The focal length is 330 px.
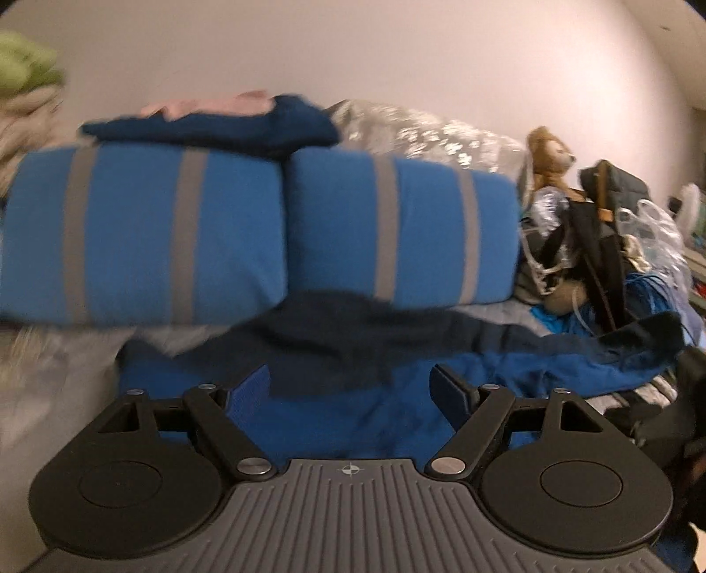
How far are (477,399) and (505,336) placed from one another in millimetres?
546

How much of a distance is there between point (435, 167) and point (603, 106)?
133.3 centimetres

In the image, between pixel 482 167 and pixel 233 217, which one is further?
pixel 482 167

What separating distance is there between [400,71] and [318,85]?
10.13 inches

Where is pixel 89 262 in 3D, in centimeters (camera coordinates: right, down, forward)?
(-42.2, -5.1, 40.4)

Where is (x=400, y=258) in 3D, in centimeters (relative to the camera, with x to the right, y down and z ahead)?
(9.5, -6.9, 64.3)

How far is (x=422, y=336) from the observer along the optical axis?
531 millimetres

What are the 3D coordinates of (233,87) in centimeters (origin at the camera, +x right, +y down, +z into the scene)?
(-30.8, -53.6, 69.3)

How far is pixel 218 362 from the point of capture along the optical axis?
410mm

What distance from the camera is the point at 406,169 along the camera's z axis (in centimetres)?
63.9

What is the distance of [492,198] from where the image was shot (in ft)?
2.335

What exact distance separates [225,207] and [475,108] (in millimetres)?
880

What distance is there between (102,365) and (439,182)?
722mm

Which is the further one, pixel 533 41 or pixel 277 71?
pixel 533 41

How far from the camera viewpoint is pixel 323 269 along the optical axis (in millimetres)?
598

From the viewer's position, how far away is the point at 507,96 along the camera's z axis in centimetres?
92.5

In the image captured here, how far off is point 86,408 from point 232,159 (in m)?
0.467

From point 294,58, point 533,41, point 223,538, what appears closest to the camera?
point 223,538

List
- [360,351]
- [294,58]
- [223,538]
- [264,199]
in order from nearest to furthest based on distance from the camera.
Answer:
[223,538] < [360,351] < [264,199] < [294,58]

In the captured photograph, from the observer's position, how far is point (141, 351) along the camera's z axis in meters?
0.317

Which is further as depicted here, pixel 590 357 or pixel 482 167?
pixel 482 167

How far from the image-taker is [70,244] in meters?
0.381

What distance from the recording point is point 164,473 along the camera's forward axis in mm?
52
